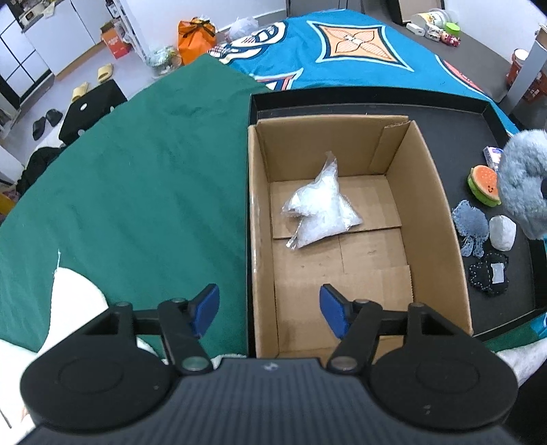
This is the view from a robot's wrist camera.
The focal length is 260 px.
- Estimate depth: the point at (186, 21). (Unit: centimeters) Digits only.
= 97.8
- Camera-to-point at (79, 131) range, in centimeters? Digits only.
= 77.6
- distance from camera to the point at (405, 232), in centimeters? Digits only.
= 24.0
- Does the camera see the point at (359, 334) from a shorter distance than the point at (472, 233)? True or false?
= true
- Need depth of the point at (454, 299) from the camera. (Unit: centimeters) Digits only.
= 15.3
